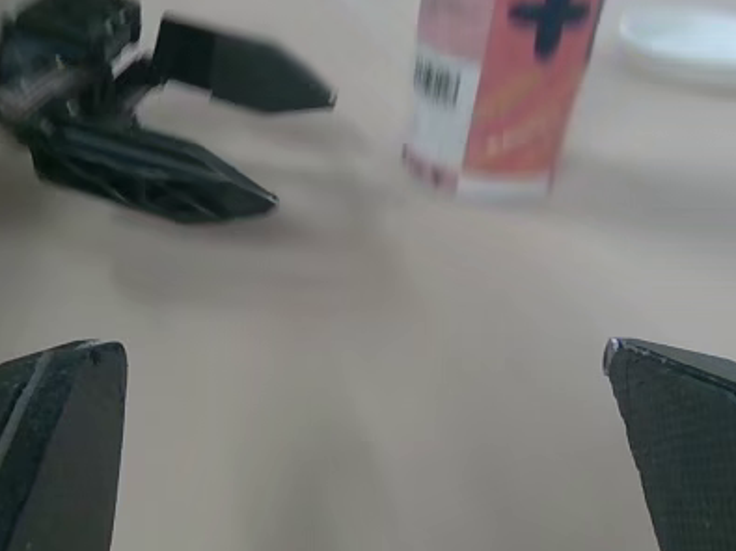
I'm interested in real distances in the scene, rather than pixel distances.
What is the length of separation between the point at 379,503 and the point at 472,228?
135mm

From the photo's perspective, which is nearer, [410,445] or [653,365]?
[653,365]

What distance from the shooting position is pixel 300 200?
278 millimetres

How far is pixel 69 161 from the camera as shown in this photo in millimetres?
237

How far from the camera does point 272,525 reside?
0.16m

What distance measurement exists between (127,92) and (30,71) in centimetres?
4.5

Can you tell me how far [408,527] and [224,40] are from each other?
21.1 cm

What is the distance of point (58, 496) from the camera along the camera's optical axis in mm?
66

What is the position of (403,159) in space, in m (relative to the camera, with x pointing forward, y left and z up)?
(0.315, -0.014, 0.049)

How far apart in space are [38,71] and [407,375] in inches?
6.07

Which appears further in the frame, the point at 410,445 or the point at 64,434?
the point at 410,445

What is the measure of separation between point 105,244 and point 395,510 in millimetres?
134

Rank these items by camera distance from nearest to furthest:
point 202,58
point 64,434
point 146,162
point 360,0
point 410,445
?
point 64,434, point 410,445, point 146,162, point 202,58, point 360,0

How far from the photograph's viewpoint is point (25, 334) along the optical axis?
0.649 ft

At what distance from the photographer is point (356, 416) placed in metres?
0.19

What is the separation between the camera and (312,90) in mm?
297

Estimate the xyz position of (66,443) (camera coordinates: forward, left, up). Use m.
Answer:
(0.069, 0.030, -0.017)

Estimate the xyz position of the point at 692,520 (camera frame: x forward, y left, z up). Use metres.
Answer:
(0.084, -0.036, -0.028)

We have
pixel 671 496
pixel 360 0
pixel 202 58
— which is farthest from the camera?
pixel 360 0

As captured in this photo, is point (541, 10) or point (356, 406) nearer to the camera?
point (356, 406)

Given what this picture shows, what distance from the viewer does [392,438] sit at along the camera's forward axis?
0.18 m

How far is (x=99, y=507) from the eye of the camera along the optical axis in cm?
7.9
